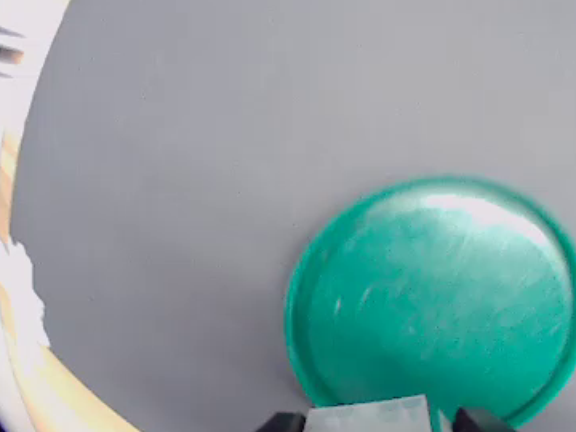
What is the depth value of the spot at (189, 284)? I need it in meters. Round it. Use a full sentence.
Looking through the camera, the spot at (189, 284) is about 0.14 metres away.

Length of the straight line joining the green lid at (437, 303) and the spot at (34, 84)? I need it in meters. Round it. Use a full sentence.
A straight line from the green lid at (437, 303) to the spot at (34, 84) would be 0.19 metres long.

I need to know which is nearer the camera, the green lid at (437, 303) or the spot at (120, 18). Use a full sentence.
Of the two, the green lid at (437, 303) and the spot at (120, 18), the one nearest the camera is the green lid at (437, 303).

